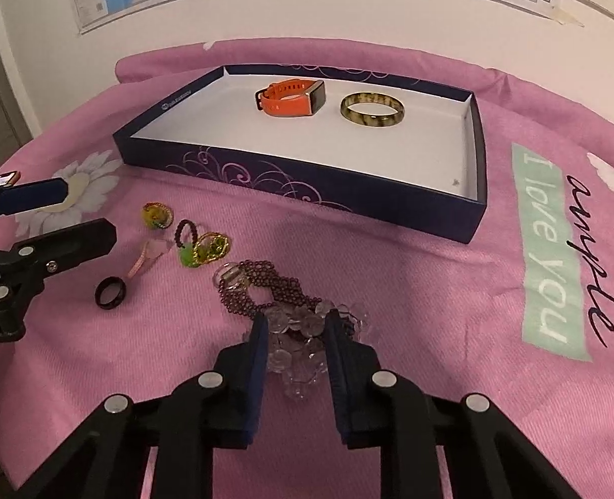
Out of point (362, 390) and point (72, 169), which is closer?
point (362, 390)

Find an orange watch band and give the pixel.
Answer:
[290, 97]

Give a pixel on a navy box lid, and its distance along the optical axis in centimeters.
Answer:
(293, 187), 19.0 centimeters

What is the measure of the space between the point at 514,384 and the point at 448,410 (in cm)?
7.5

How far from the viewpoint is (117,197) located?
217 mm

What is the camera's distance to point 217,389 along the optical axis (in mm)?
71

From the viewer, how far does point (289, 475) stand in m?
0.097

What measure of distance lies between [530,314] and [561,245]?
0.072 meters

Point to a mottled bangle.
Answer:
(372, 109)

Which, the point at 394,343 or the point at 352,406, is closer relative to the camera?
the point at 352,406

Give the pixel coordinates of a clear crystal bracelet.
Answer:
(300, 338)

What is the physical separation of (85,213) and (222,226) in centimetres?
13.4

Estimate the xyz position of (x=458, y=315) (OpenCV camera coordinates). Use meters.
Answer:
(0.075, 0.033, 0.138)

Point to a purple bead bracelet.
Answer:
(265, 288)

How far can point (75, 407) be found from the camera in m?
0.110

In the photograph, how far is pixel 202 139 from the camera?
0.261 m

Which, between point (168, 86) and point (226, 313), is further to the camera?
point (168, 86)

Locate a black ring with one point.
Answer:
[111, 293]

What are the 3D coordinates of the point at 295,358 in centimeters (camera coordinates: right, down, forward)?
(-0.5, 4.7, 12.9)

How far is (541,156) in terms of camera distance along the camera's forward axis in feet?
0.698

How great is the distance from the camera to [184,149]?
20.3 cm

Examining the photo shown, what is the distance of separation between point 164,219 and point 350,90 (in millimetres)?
229

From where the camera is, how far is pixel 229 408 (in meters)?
0.068
